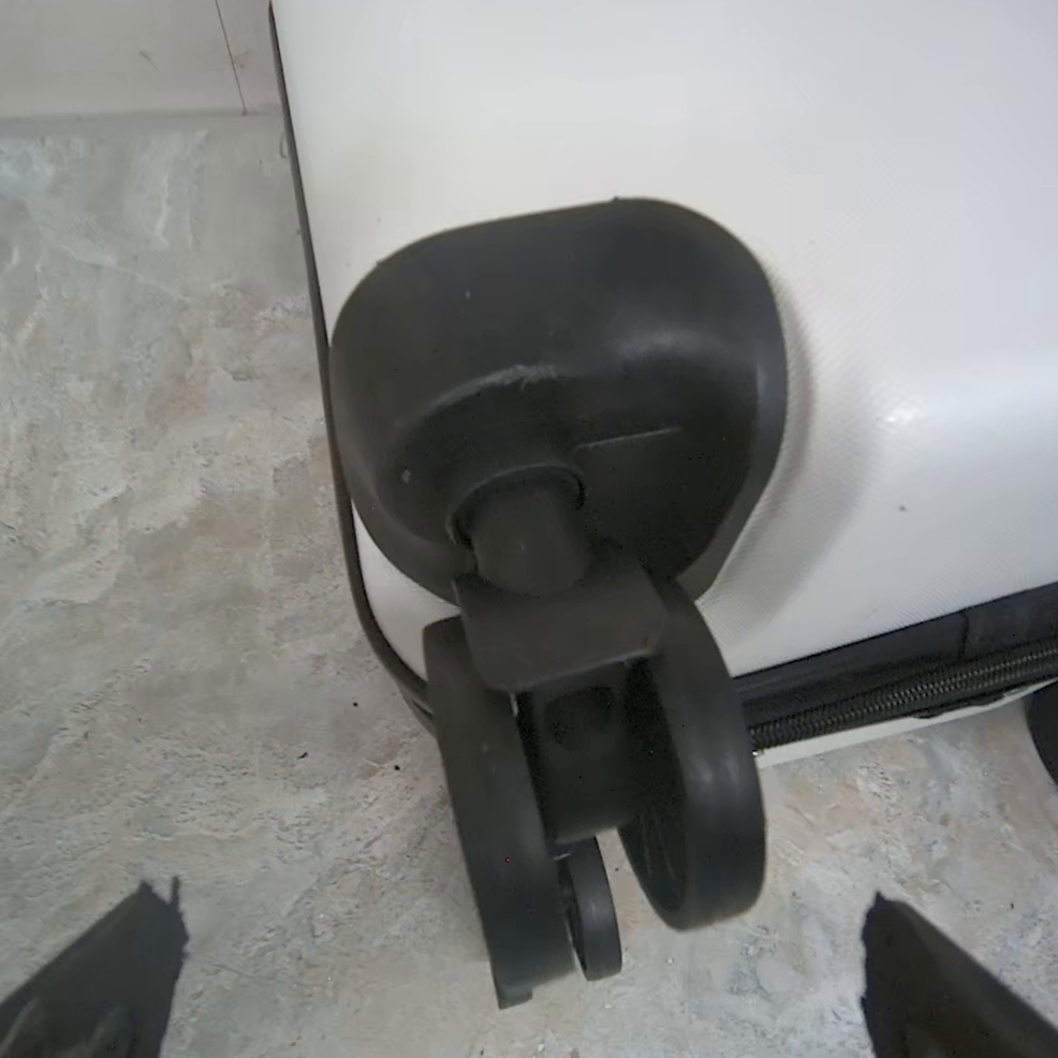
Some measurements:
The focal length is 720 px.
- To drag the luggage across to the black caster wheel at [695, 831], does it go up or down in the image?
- Down.
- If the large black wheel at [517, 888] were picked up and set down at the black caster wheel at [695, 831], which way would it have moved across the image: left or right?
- Right.
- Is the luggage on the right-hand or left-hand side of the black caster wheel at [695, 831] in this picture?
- Right.
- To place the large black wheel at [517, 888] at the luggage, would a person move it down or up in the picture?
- Up.
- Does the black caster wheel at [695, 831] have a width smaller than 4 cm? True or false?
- True.
